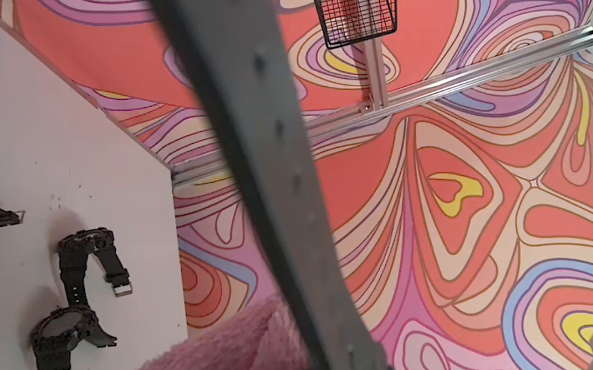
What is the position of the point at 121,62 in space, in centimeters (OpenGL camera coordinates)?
(-25.5, 17.8, -73.7)

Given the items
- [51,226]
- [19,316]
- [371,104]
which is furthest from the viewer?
[371,104]

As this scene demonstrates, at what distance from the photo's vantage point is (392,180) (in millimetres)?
899

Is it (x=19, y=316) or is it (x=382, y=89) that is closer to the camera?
(x=19, y=316)

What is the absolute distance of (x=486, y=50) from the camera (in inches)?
35.37

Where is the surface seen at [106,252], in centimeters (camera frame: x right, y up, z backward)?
(-22.5, -7.4, -62.0)

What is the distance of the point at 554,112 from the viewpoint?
86.0cm

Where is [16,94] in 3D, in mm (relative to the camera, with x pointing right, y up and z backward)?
(-315, 102, -588)

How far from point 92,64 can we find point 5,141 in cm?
21.7

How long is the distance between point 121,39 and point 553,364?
82.1 centimetres

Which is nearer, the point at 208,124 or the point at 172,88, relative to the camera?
the point at 208,124

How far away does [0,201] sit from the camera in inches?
20.48

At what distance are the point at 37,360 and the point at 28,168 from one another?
0.200 m

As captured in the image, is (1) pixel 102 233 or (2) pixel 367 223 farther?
(2) pixel 367 223

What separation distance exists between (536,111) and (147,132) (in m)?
0.764

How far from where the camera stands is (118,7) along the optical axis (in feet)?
2.155

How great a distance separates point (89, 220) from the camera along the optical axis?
0.651 metres

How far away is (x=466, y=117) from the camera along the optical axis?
2.978 feet

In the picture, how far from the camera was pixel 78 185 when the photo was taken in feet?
2.130

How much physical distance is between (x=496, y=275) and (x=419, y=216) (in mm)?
172

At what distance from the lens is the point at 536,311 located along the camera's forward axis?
2.423ft

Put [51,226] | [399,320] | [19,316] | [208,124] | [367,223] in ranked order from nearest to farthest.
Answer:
[208,124] → [19,316] → [51,226] → [399,320] → [367,223]

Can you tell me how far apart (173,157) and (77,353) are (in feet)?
1.516
